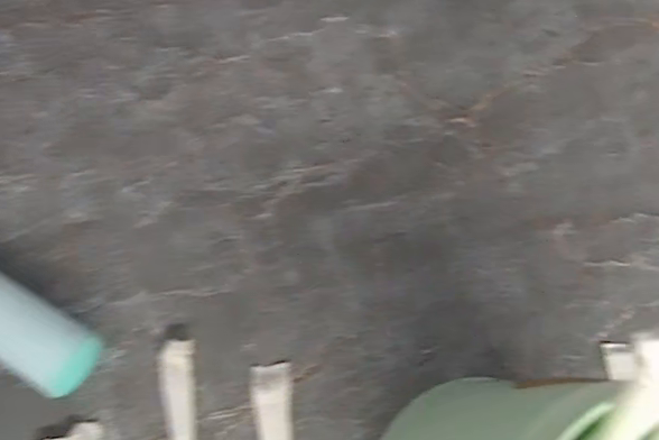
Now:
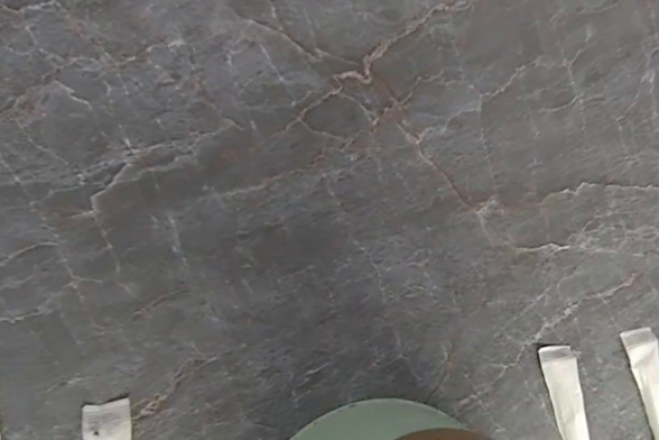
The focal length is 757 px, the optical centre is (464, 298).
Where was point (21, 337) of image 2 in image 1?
[209, 309]
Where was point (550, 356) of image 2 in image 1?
[612, 351]
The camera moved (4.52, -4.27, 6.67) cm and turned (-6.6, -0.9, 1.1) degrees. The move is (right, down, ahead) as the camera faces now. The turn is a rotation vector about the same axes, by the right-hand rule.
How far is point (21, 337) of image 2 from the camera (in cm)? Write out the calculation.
Same point in image 1: (209, 309)
Lens distortion: small
Without the rotation = (209, 309) rotated by (6.6, 0.9, -1.1) degrees = (220, 227)
Parallax in x = 220 − 21 = 199 px
Pixels from centre = 220 − 464 = -244 px
Depth = (focal length × move right − pixels from centre × move ahead) ÷ parallax = (757 × 4.52 − (-244) × 6.67) ÷ 199 = (3421.64 − (-1627.48)) ÷ 199 = 5049.12 ÷ 199 = 25.4 cm
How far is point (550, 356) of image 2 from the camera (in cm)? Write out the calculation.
Same point in image 1: (612, 351)
Lens distortion: small
Without the rotation = (612, 351) rotated by (6.6, 0.9, -1.1) degrees = (624, 261)
Parallax in y = 261 − 356 = -95 px
Pixels from centre = 261 − 298 = -37 px
Depth = (focal length × move down − pixels from centre × move ahead) ÷ parallax = (757 × (-4.27) − (-37) × 6.67) ÷ (-95) = (-3232.39 − (-246.79)) ÷ (-95) = -2985.6 ÷ (-95) = 31.4 cm
